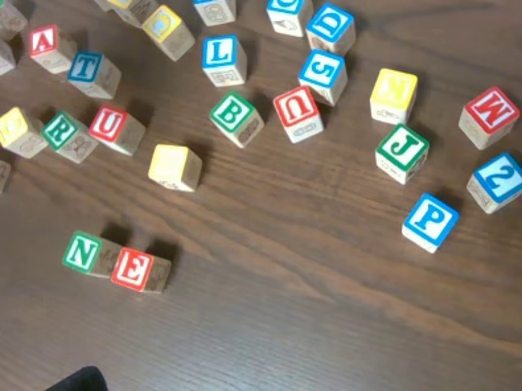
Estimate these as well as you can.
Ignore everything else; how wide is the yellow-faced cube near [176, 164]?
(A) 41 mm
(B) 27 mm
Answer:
(A)
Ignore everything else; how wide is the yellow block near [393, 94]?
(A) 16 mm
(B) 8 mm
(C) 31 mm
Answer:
(C)
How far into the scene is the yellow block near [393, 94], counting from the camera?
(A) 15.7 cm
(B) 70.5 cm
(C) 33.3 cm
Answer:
(C)
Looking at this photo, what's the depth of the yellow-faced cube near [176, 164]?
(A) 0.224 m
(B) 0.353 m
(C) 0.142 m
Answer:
(B)
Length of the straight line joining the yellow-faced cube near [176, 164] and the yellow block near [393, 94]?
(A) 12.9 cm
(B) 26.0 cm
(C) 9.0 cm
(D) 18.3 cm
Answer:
(D)
